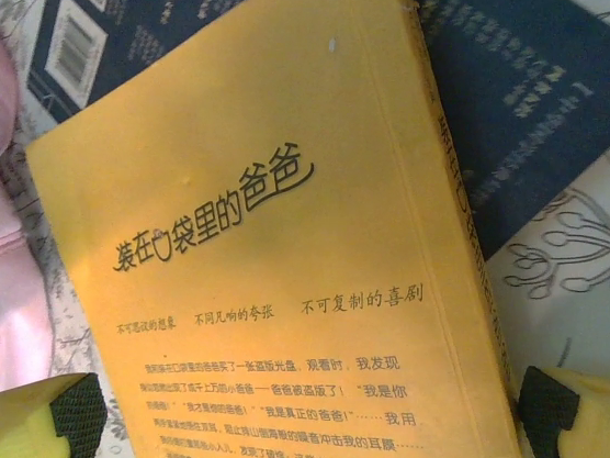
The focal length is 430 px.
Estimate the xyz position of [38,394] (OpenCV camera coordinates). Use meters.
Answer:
(-0.050, 0.031, 0.079)

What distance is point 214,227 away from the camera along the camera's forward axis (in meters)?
0.119

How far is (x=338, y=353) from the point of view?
0.107 metres

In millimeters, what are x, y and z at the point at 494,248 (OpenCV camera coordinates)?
(45, 5, 102)

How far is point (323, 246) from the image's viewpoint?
0.336 ft

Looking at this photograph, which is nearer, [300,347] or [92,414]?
[92,414]

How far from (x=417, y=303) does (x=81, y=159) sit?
118 millimetres

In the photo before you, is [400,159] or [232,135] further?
[232,135]

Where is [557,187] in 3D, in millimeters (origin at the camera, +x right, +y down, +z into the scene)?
(55, -9, 92)

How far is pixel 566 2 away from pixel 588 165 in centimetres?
3.3

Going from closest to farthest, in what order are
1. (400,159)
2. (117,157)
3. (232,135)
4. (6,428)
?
(6,428), (400,159), (232,135), (117,157)

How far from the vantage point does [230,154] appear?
0.363ft

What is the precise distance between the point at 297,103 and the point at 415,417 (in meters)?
0.078

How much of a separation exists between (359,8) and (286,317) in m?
0.075

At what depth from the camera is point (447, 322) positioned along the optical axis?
0.091 m

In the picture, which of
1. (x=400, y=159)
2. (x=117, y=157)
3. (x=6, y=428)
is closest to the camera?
(x=6, y=428)

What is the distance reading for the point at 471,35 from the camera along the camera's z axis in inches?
3.73

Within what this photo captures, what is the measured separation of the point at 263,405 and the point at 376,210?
7.0 cm

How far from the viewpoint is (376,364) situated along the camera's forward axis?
0.334 ft

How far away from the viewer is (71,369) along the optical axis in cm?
23.7

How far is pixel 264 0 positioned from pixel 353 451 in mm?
113

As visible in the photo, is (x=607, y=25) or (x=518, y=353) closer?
(x=607, y=25)

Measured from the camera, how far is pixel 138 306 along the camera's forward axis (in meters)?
0.145
